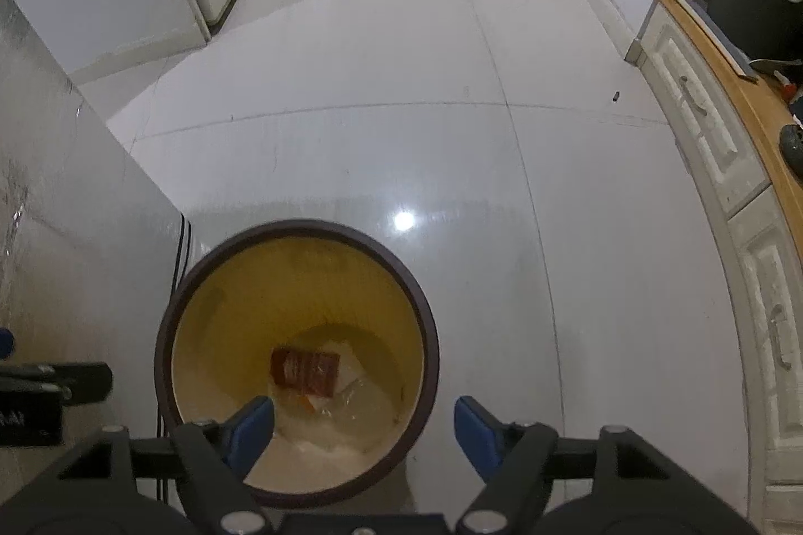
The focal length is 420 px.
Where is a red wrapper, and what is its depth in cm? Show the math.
Location: (305, 371)
Opposite edges: (270, 367), (338, 377)
Apparent size = sqrt((338 - 270)^2 + (377 - 367)^2) = 69 px
Real size ≈ 9.9 cm
Distance from the camera = focal length * real size / apparent size = 420 * 9.9 / 69 = 60.3 cm
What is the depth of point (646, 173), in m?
0.659
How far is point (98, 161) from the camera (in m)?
0.401
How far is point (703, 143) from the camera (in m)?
0.577
